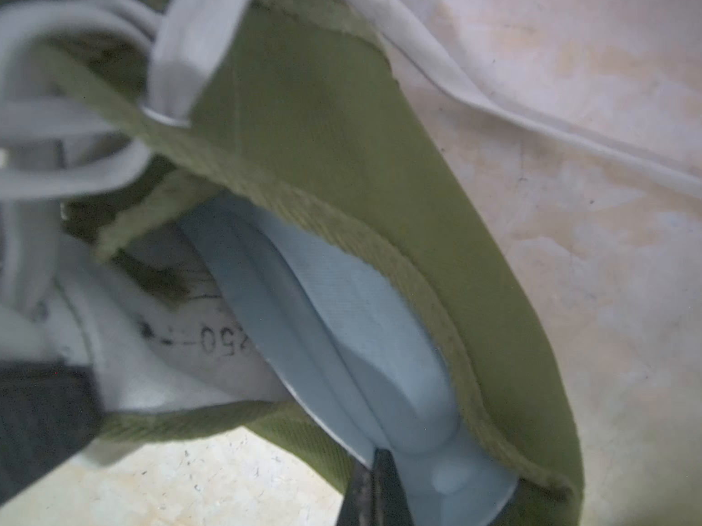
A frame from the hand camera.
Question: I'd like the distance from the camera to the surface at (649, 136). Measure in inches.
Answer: 4.0 inches

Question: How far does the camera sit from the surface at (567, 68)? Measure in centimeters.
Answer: 10.6 centimeters

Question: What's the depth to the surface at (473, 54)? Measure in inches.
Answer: 4.5 inches

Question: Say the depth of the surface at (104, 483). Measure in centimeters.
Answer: 18.2 centimeters

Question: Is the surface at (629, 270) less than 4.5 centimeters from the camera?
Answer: Nope

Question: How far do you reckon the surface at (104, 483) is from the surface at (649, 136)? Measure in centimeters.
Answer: 30.5 centimeters

